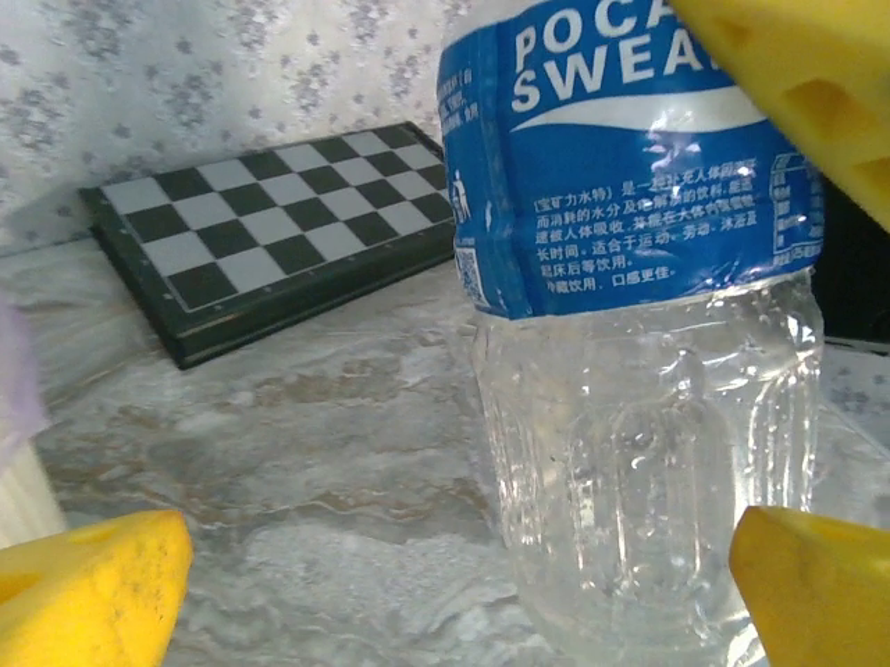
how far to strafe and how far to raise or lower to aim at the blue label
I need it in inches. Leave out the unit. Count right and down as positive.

1, -2

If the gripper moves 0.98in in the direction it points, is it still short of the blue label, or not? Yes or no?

no

